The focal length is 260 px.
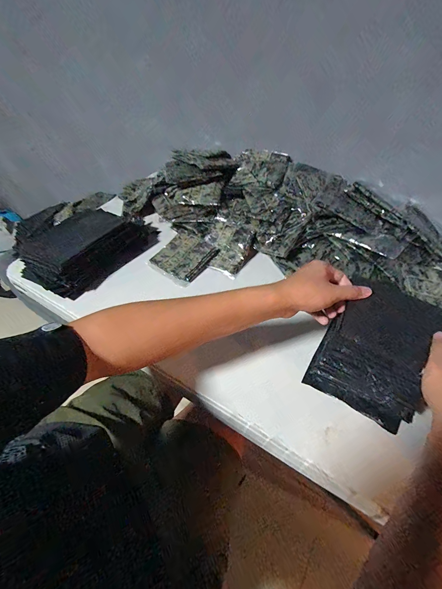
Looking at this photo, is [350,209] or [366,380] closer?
[366,380]

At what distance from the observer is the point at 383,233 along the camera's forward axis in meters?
0.529

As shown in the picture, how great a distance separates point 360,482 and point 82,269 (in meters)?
0.632

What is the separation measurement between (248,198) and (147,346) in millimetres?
480

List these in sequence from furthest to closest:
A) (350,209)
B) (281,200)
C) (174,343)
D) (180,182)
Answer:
(180,182), (281,200), (350,209), (174,343)

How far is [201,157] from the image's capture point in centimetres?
66.9

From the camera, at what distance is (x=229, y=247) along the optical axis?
632mm

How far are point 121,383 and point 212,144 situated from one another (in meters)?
0.711

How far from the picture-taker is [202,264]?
0.615 m

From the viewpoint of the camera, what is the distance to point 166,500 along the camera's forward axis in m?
0.460

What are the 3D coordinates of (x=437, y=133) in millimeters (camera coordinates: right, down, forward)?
(467, -348, 562)

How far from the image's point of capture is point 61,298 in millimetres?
561

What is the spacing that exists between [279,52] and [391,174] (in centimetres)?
39.7

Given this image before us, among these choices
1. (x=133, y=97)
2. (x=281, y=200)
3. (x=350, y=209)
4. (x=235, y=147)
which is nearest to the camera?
(x=133, y=97)

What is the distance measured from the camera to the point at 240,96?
67.8 centimetres

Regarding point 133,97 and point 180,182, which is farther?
point 180,182

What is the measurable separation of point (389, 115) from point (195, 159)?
0.458m

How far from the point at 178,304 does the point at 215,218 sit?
39.3cm

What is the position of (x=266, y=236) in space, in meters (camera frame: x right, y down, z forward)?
(0.106, -0.136, 0.610)

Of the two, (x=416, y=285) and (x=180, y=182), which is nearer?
(x=416, y=285)

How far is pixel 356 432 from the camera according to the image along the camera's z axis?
0.395 m

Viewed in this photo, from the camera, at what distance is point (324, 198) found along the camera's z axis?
0.543 metres

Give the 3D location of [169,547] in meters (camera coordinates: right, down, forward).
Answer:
(-0.082, 0.407, 0.418)
